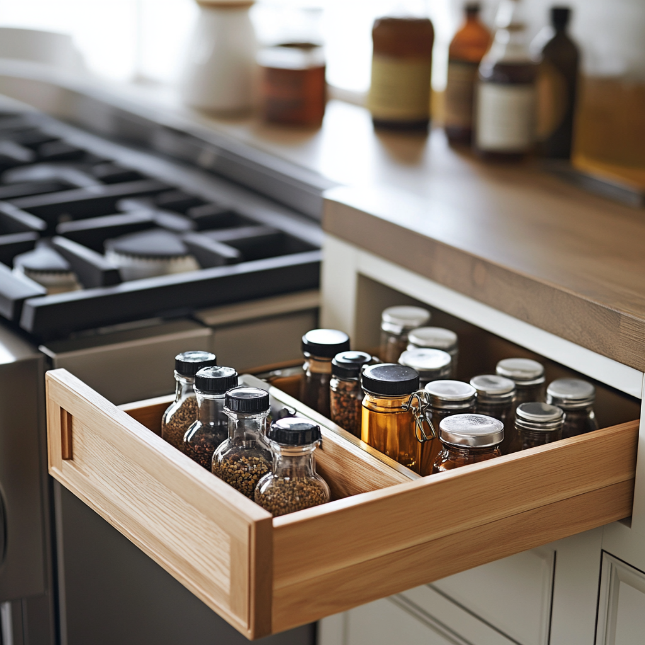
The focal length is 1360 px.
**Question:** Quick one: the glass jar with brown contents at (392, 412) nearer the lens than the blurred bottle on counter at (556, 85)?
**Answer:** Yes

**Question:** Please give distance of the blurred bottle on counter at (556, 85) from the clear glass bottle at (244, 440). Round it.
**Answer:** 1.0m

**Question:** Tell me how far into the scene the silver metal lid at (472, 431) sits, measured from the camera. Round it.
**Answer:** 1.3m

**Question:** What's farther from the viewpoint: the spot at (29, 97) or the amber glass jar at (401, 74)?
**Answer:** The spot at (29, 97)

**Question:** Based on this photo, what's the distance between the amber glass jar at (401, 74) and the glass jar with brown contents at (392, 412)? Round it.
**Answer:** 1.0m

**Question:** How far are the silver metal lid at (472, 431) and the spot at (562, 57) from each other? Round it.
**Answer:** 1.0m

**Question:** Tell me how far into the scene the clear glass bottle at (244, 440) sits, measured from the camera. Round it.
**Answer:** 1.3m

